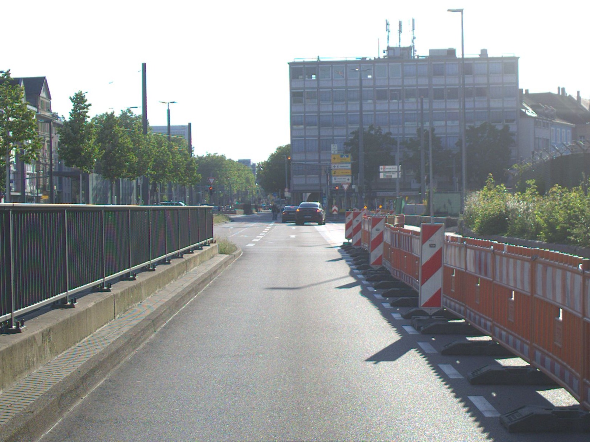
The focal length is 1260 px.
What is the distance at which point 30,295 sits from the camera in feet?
34.3

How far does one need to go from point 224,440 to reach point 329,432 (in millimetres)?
727

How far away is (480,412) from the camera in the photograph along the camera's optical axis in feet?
30.0

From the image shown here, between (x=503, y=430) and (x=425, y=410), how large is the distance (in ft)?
3.07

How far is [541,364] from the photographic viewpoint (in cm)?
1050

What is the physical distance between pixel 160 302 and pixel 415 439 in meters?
9.40

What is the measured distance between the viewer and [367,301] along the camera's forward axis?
20274 mm

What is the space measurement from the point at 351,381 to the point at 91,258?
3.88 meters

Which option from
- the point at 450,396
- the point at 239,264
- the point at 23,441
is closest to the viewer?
the point at 23,441

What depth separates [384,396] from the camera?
9.91 m

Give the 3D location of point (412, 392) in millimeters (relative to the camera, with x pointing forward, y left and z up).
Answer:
(10051, -930, -1354)

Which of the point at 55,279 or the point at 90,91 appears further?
the point at 90,91

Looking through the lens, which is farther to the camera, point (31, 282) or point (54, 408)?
point (31, 282)

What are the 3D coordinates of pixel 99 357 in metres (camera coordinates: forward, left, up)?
(11.08, 1.71, -1.19)

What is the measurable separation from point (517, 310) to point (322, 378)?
2.11 meters

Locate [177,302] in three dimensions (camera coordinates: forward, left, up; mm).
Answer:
(17308, 1611, -1107)

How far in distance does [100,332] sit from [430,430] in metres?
5.09

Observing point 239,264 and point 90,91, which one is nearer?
point 239,264

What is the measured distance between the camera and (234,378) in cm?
1083

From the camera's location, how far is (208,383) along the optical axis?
10.5 m

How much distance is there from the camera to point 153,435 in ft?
27.3

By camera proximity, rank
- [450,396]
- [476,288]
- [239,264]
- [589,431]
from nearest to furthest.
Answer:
[589,431] < [450,396] < [476,288] < [239,264]

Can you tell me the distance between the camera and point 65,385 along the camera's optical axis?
370 inches
